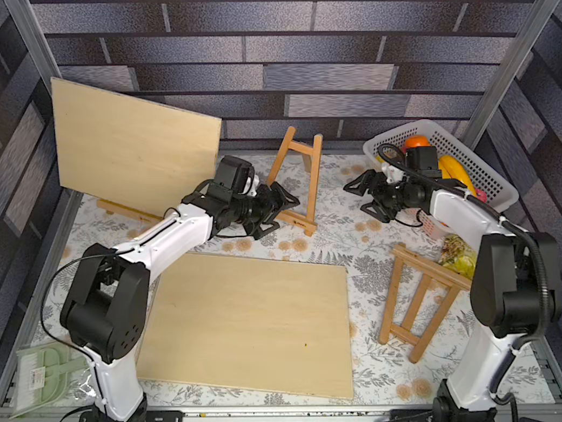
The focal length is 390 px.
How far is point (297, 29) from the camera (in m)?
0.97
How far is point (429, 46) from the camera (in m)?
1.01
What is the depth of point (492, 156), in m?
1.12
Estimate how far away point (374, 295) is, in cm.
93.7
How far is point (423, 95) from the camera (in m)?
1.12
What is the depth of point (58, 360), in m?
0.82
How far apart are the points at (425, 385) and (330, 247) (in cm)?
36.4
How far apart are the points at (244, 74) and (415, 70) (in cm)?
46.4
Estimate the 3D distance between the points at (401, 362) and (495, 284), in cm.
40.7
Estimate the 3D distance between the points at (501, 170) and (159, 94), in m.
0.97
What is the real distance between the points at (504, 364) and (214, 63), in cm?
89.1
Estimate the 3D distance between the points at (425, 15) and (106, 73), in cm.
82.7
